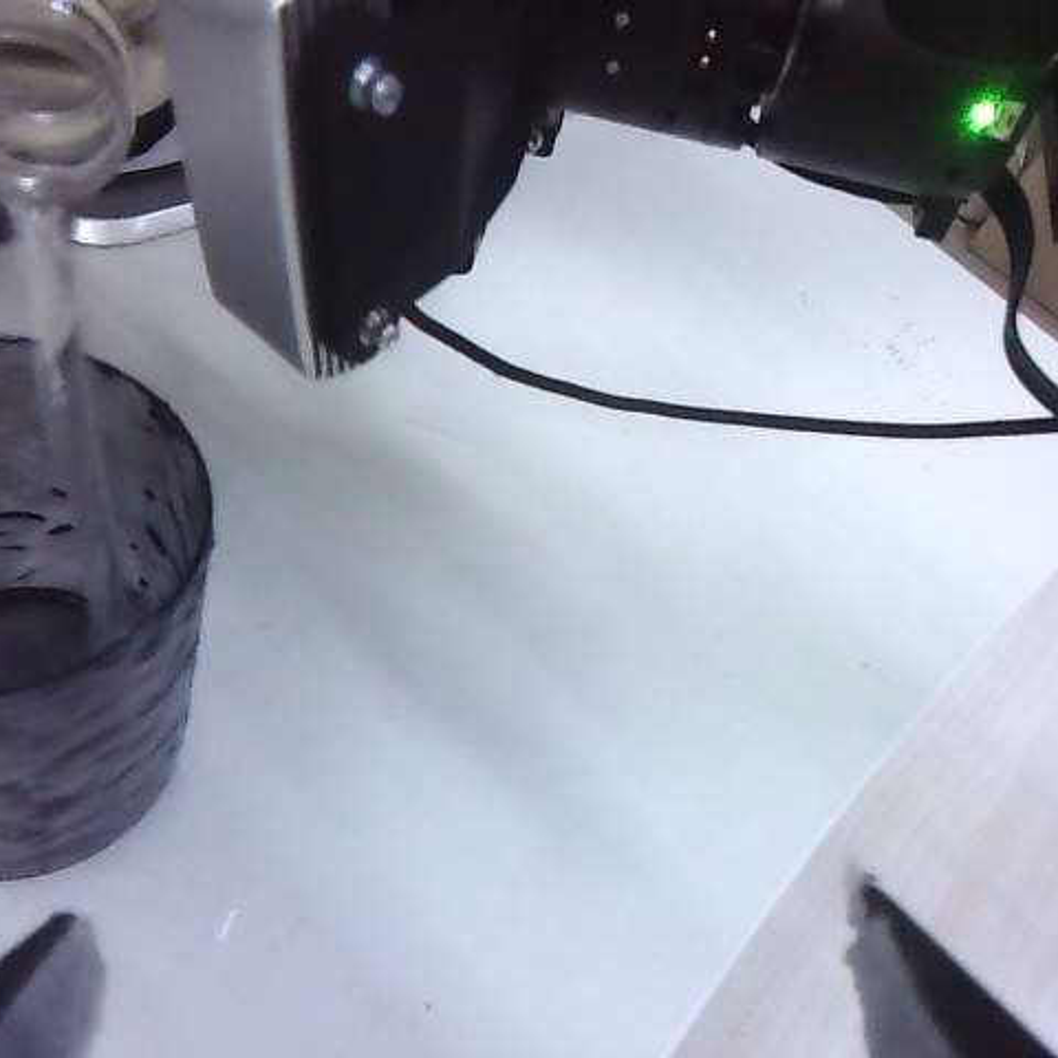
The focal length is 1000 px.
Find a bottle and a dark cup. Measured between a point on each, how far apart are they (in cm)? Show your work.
Bottle: at (29, 89), depth: about 14.1 cm
Dark cup: at (25, 600), depth: about 26.1 cm
Gap in the image plane: about 10.3 cm
Depth gap = 26.1 - 14.1 = 12.0 cm
Straight-line distance = sqrt(gap in the image plane^2 + depth gap^2) = sqrt(10.3^2 + 12.0^2) = 15.8 cm
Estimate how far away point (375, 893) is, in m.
0.252
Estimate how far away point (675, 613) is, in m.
0.332
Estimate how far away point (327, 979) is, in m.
0.238
